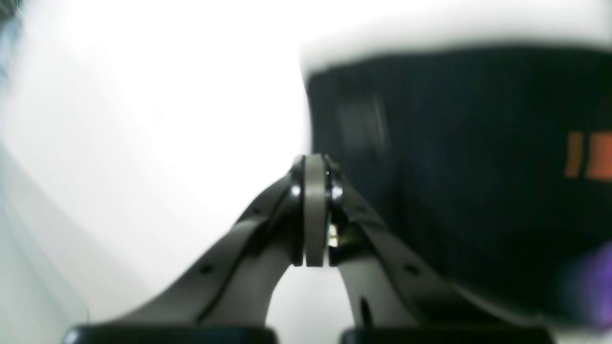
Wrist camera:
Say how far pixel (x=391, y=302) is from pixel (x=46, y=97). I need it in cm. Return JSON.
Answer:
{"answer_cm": 57.2}
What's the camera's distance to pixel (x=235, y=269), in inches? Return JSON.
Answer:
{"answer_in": 2.5}
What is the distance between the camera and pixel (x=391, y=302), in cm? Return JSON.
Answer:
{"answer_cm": 6.0}
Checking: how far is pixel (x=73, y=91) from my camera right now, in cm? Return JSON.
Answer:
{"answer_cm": 40.2}
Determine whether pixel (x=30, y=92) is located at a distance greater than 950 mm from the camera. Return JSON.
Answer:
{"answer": false}
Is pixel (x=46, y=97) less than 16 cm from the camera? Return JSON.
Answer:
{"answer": false}
